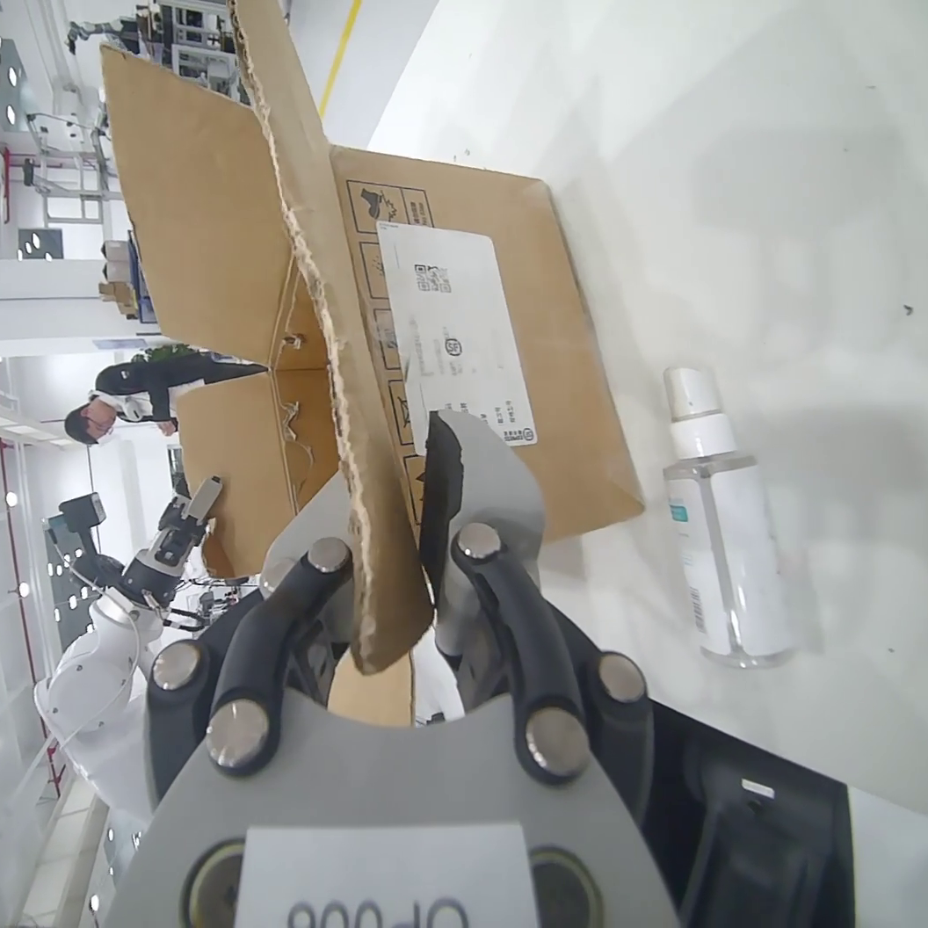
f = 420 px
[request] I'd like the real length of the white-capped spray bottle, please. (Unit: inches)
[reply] Around 5.5 in
